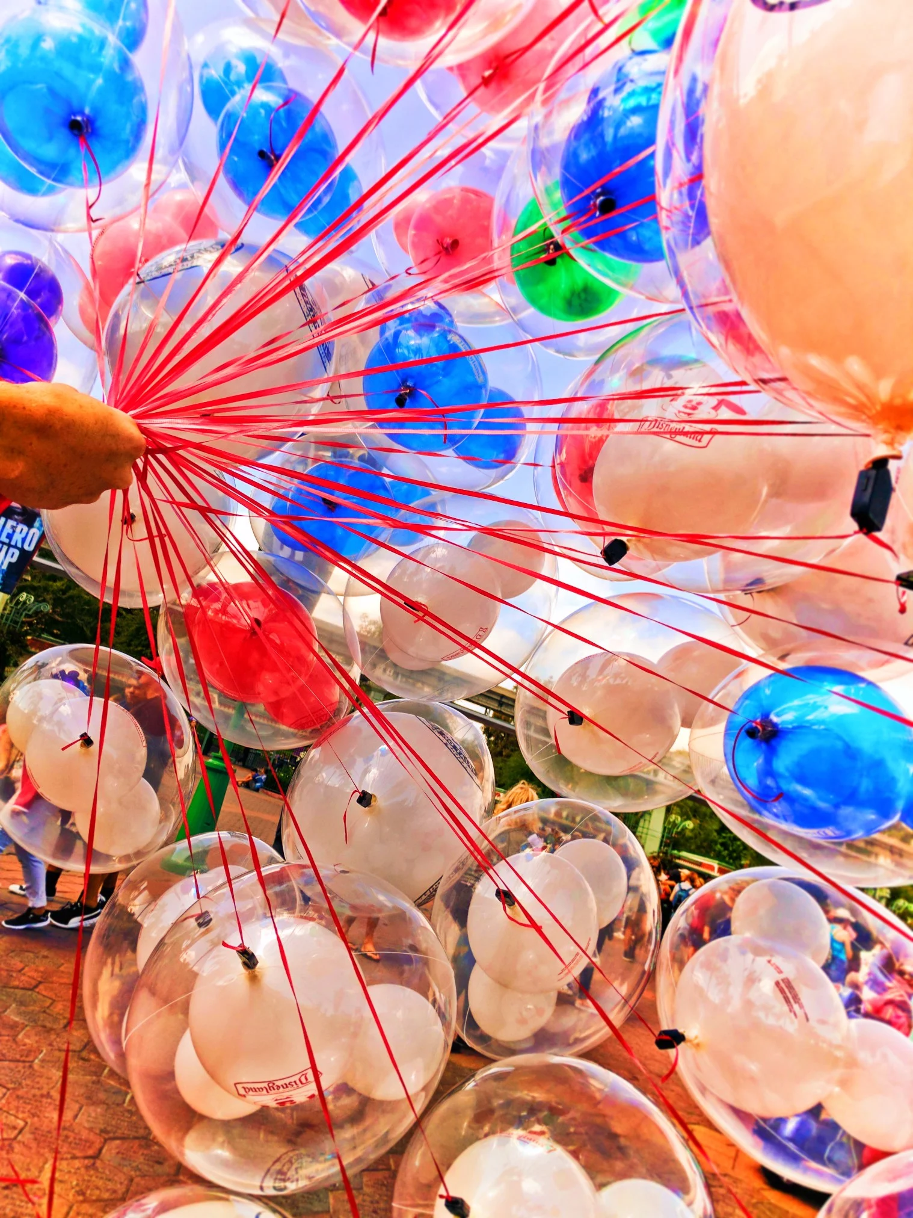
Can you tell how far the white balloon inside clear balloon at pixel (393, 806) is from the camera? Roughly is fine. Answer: Roughly 150 cm.
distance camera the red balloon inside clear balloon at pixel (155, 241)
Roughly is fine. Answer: It's roughly 162 cm from the lens.
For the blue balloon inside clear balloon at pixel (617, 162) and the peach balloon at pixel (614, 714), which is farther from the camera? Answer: the peach balloon
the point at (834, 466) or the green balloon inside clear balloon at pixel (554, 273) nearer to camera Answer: Should be the point at (834, 466).
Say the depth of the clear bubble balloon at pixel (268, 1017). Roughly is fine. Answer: Its depth is about 109 cm.
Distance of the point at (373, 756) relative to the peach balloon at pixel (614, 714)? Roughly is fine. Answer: Looks like 45 cm.
